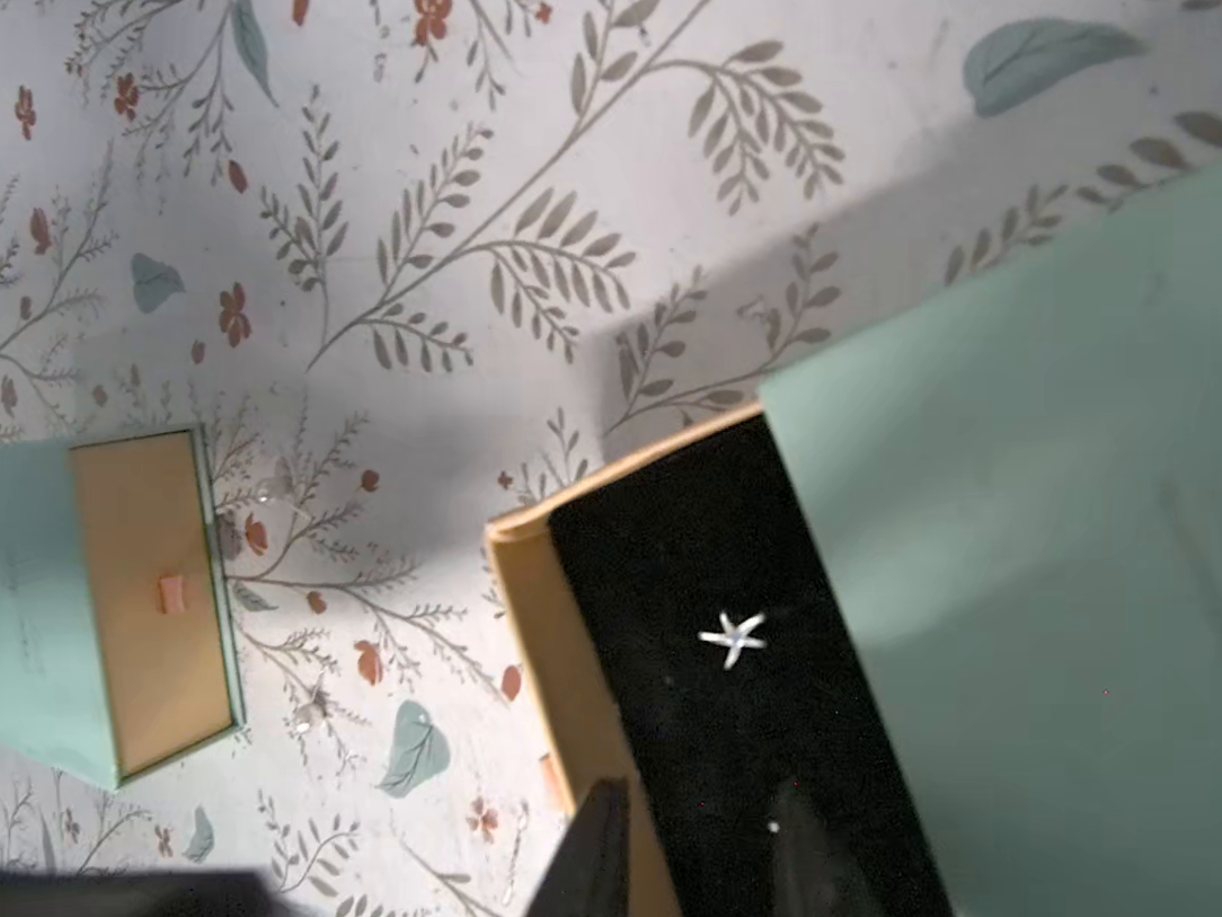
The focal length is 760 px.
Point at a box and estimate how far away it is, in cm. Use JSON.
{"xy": [113, 690], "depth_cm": 21.0}
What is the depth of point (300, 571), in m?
0.215
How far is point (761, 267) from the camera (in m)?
0.135
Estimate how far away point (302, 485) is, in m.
0.210
